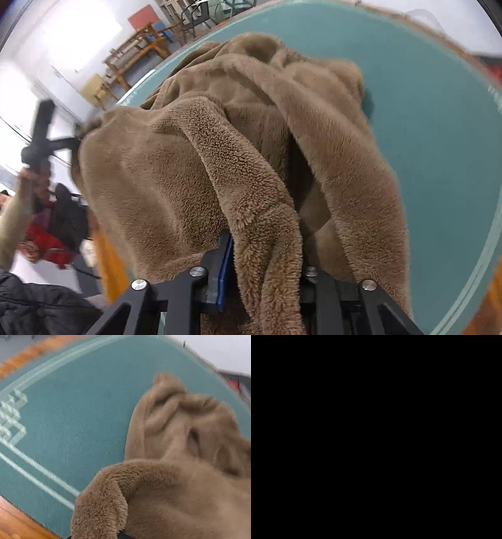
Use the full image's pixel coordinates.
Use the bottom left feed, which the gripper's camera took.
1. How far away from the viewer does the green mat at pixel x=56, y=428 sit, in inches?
Around 7.6 in.
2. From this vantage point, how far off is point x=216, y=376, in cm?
Maybe 67.1 cm.
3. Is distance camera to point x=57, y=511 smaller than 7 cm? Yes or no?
no
